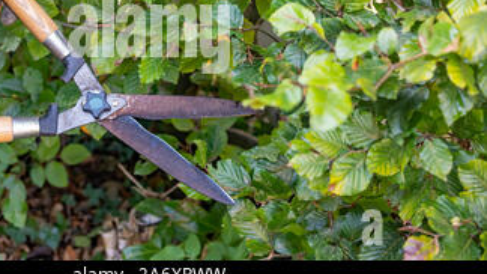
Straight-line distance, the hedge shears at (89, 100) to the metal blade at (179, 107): twelve centimetres.
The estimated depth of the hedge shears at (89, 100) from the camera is one hundred thirty-eight centimetres.
